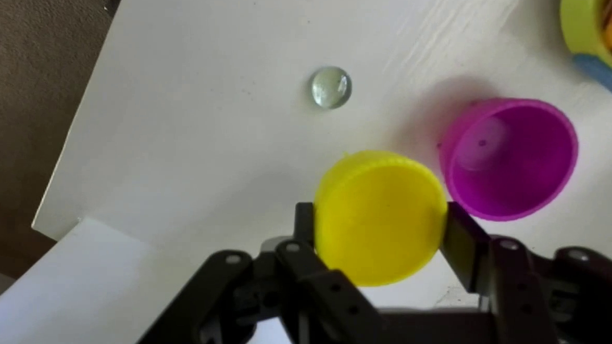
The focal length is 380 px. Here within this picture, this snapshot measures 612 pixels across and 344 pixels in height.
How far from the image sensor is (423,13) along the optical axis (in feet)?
0.605

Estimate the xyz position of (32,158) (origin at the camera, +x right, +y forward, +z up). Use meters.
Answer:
(-0.871, 1.221, 0.041)

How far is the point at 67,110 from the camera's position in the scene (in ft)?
3.811

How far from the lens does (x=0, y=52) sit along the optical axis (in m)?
1.093

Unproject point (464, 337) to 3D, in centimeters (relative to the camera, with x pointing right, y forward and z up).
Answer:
(3.6, 8.7, -3.8)

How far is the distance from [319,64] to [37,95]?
1.256 meters

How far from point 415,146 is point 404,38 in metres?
0.058

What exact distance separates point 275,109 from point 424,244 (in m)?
0.100

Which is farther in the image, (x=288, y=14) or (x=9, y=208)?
(x=9, y=208)

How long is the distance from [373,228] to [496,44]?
0.374 ft

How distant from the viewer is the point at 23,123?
3.860 feet

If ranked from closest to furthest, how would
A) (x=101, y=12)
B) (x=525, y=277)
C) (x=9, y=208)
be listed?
(x=525, y=277), (x=101, y=12), (x=9, y=208)

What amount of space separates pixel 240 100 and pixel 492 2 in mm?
132

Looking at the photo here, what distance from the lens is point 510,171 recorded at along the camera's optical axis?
208 mm

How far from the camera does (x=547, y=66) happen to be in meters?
0.196

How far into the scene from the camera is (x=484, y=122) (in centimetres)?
20.4

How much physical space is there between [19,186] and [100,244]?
1.328 metres

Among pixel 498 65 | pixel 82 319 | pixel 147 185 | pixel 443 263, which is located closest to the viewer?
pixel 82 319

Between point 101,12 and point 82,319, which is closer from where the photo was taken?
point 82,319

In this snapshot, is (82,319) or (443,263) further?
(443,263)

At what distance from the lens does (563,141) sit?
18.0cm

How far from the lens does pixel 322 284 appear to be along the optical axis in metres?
0.097

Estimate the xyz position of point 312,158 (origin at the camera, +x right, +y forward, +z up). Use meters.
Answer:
(0.004, 0.214, 0.007)
